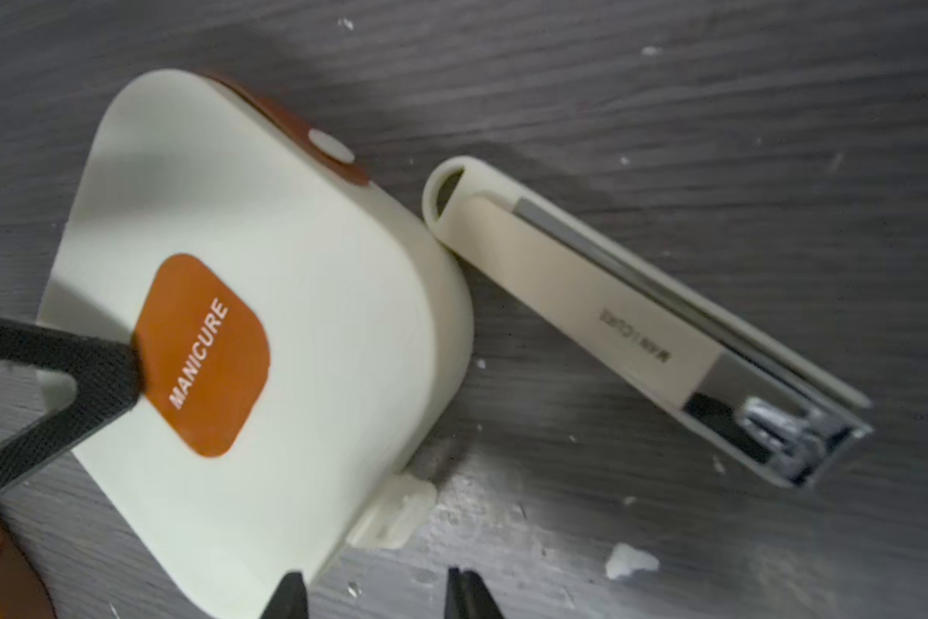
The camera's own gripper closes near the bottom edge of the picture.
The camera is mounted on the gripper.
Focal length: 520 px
Prompt: Suppose you drive the end effector forward by 22mm. Would you still come up short of the shut cream case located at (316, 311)?
[A] No
[B] Yes
Response: [B]

Prompt: Which way and how far, horizontally and vertically, to line the fingers up with the cream nail clipper?
[A] right by 43mm, then down by 41mm
[B] left by 43mm, then up by 41mm
[C] right by 43mm, then up by 41mm
[D] left by 43mm, then down by 41mm
Response: [C]

Prompt: quick check: the shut cream case left or right of the tool tip
[A] right
[B] left
Response: [B]

Prompt: What is the projected distance from the fingertips to the cream nail clipper along the approach direction?
[A] 48mm
[B] 71mm
[C] 32mm
[D] 22mm
Response: [D]

